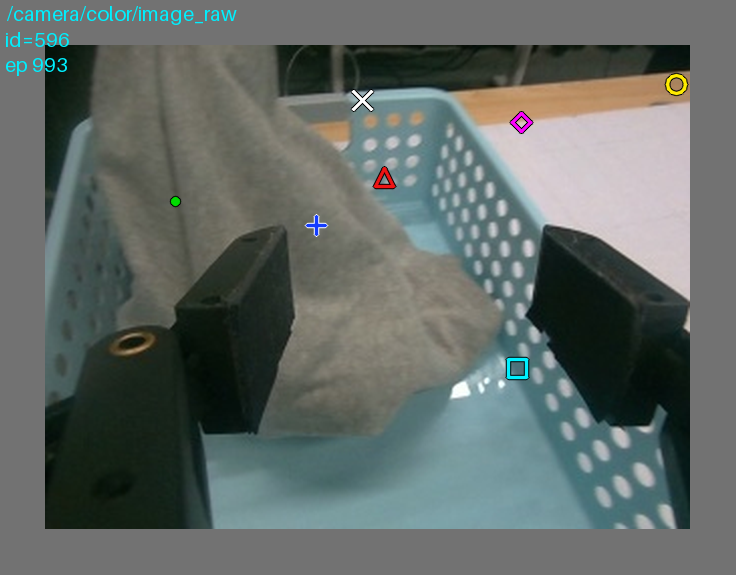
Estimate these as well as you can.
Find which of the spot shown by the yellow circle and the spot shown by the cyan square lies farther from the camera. the spot shown by the yellow circle
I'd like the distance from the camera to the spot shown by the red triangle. 305 millimetres
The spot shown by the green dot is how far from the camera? 150 millimetres
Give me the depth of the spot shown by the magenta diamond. 411 millimetres
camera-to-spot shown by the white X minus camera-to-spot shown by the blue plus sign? 92 millimetres
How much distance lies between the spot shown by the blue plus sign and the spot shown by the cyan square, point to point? 137 millimetres
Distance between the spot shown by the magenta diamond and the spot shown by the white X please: 216 millimetres
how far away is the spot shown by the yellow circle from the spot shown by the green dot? 621 millimetres
